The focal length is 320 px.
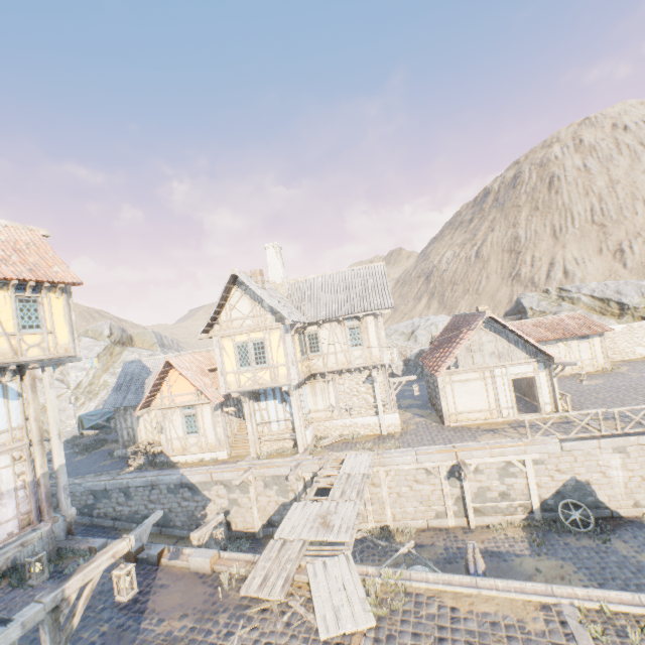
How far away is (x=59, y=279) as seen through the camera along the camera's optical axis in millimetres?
12961

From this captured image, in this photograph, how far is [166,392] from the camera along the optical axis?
19156mm

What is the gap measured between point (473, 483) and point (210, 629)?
464 inches

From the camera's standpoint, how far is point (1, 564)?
6.46 metres

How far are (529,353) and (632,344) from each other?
18102 millimetres

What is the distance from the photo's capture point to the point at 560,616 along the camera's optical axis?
6398mm

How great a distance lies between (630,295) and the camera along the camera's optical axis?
30.4 m

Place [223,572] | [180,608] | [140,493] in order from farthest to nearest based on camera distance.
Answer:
[140,493] > [223,572] > [180,608]

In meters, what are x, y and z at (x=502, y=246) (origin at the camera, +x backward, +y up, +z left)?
(-68.12, 16.07, -38.00)

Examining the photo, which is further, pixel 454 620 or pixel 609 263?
pixel 609 263

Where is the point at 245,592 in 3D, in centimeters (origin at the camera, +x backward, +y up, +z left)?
(-800, -669, 191)

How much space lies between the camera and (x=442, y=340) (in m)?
21.9

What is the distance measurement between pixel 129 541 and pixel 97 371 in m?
42.9

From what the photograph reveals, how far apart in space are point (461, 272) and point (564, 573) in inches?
2686

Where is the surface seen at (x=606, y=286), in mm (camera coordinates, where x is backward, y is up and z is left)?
(-32781, 3637, -28837)

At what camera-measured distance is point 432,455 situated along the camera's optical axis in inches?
580

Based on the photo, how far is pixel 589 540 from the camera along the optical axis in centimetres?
1250

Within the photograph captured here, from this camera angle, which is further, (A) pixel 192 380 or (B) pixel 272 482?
(A) pixel 192 380

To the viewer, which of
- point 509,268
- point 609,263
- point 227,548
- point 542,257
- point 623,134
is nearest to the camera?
point 227,548

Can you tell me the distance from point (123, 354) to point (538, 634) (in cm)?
4856

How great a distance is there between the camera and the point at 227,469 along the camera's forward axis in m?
16.6

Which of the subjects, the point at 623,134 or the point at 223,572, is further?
the point at 623,134

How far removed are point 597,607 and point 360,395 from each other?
13137 mm
